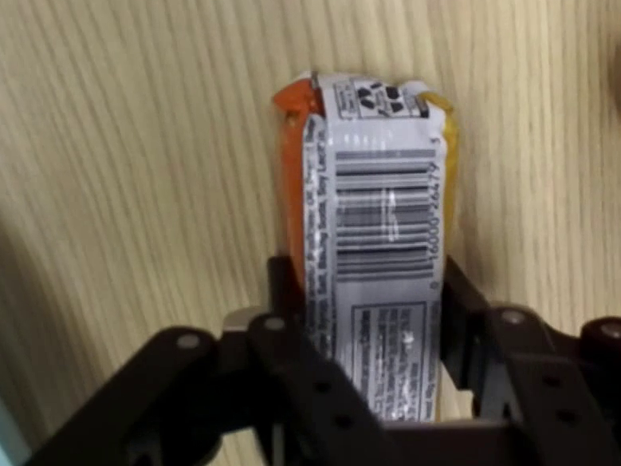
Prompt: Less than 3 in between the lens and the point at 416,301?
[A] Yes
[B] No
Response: B

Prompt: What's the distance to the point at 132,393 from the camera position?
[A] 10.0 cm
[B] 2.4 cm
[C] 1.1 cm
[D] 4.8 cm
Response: A

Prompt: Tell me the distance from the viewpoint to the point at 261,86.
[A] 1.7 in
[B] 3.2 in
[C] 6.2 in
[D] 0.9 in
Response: C

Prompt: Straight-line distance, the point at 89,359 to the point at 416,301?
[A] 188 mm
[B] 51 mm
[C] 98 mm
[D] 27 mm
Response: C

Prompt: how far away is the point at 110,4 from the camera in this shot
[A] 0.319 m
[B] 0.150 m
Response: B

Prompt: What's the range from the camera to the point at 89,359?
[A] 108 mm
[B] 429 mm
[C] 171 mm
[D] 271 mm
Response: C

